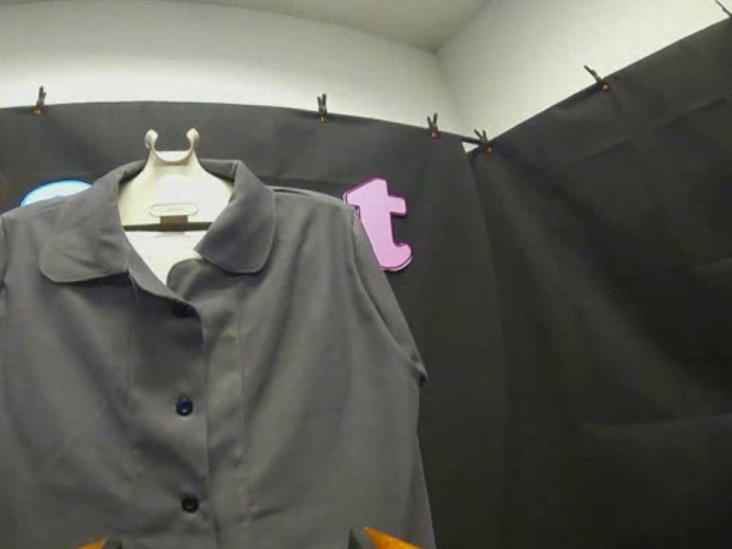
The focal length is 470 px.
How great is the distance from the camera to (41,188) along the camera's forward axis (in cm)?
93.4

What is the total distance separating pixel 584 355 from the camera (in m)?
1.053

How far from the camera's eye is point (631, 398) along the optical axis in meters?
0.912

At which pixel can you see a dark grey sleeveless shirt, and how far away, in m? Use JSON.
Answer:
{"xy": [196, 434], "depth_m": 0.350}

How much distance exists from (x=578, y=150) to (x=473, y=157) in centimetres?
41.0

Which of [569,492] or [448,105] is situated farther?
[448,105]

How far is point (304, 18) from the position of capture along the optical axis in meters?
2.375

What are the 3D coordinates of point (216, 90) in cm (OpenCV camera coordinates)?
(-59.5, -97.3, 190.1)

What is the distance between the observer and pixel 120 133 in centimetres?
107.0

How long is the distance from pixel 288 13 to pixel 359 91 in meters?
0.752

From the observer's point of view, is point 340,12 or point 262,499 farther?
point 340,12

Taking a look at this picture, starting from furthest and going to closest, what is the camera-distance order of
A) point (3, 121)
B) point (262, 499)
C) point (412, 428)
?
point (3, 121) → point (412, 428) → point (262, 499)

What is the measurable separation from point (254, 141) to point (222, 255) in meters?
0.879

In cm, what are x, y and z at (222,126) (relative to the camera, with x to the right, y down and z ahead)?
(-35.7, -47.4, 118.6)

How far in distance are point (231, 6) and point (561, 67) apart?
1738mm

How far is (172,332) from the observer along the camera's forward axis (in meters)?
0.381

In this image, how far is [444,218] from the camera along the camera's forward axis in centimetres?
131.9

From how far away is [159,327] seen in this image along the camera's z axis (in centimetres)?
37.9
